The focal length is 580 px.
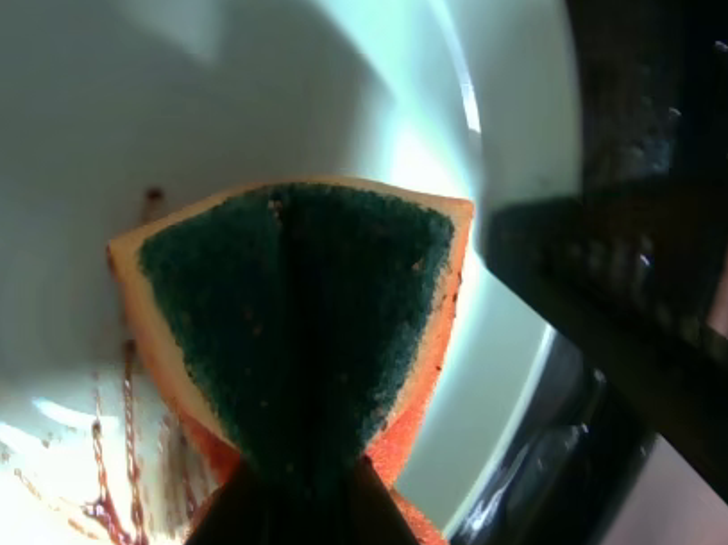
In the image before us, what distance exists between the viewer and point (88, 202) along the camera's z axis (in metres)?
0.089

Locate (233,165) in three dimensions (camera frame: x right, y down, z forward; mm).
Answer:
(-24, -19, 103)

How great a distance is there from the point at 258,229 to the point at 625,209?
0.244 feet

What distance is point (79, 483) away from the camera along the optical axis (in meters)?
0.102

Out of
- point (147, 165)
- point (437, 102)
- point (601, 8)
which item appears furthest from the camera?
point (601, 8)

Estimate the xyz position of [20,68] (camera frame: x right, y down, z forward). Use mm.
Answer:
(-49, -29, 78)

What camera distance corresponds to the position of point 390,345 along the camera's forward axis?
0.251ft

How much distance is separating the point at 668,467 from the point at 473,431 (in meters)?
0.154

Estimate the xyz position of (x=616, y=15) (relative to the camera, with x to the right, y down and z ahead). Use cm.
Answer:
(6.5, -6.7, 15.6)

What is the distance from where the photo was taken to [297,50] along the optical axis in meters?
0.104

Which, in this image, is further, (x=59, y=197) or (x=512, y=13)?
(x=512, y=13)

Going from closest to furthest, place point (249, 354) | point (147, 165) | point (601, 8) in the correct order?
point (249, 354), point (147, 165), point (601, 8)

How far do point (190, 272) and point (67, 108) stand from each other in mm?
35

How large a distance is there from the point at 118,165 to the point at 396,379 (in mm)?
55

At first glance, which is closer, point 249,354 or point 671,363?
point 249,354

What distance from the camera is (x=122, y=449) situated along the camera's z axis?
10.5cm

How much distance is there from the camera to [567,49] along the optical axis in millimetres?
149

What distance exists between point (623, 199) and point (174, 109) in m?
0.083

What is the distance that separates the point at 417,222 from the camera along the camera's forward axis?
7.9cm

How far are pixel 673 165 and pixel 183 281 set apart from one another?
0.586 ft

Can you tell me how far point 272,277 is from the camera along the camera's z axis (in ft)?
0.242

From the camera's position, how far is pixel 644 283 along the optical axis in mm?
120
